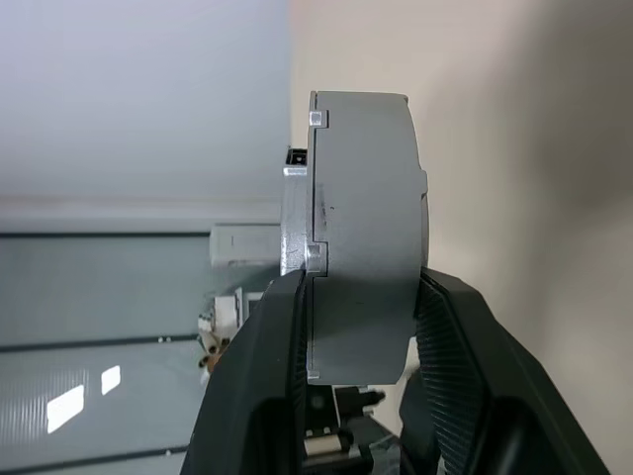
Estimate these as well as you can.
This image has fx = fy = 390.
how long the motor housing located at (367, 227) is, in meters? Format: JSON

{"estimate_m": 0.079}

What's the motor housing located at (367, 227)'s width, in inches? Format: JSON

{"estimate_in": 1.4}

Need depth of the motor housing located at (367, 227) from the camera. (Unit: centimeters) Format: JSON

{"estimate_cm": 9.2}

